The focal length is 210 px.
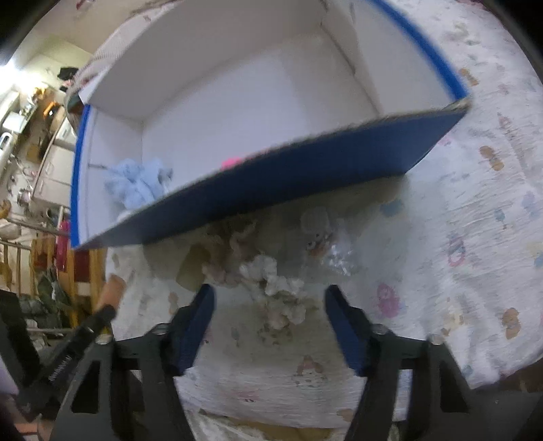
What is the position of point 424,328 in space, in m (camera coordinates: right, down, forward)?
(0.114, 0.069, 0.112)

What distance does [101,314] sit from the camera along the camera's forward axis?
151mm

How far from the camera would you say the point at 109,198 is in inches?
8.66

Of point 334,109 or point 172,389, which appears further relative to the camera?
point 334,109

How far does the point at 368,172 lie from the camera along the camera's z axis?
11.5cm

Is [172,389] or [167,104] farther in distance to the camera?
[167,104]

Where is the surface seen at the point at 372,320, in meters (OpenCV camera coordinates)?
(0.076, 0.063, 0.132)

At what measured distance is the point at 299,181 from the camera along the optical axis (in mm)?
110

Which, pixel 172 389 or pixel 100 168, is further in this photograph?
pixel 100 168

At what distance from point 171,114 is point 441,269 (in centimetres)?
36.7

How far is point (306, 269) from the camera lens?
0.534ft

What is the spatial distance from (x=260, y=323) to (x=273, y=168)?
0.454 feet

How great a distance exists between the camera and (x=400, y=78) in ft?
0.243

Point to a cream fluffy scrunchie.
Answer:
(281, 295)

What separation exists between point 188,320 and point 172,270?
0.537ft

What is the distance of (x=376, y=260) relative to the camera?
14.0cm

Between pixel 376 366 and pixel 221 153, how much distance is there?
224 mm

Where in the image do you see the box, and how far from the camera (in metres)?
[305, 166], 0.083 metres

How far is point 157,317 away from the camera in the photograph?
0.230 meters
